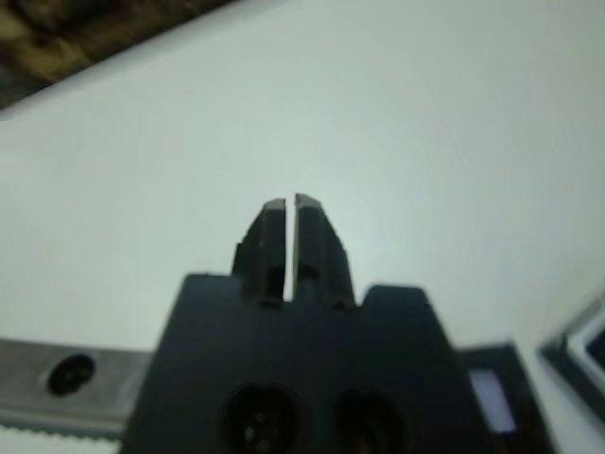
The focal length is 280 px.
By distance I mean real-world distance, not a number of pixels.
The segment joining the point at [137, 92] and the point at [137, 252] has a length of 10.4 in.
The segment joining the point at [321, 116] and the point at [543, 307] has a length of 9.5 in.
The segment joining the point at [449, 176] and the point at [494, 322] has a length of 4.6 in.
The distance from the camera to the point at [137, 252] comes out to 9.6 in.
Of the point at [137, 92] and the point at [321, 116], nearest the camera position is the point at [321, 116].
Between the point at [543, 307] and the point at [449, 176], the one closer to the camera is the point at [543, 307].
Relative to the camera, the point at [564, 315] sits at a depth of 6.5 in.
